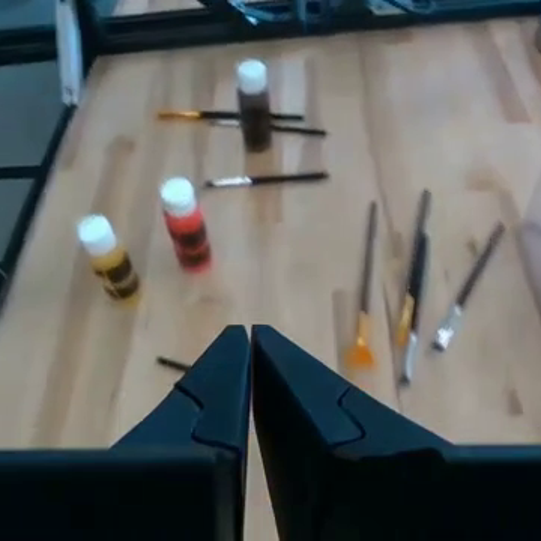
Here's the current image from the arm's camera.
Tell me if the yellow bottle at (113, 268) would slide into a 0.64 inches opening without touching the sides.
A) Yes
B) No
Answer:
B
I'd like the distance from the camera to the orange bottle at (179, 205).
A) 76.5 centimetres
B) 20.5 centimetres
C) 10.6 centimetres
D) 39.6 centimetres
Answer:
D
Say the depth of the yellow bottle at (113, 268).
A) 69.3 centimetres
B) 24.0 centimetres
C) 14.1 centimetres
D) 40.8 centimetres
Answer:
D
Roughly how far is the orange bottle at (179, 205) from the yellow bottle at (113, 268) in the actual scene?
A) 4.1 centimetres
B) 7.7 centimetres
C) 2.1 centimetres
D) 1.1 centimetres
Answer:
B
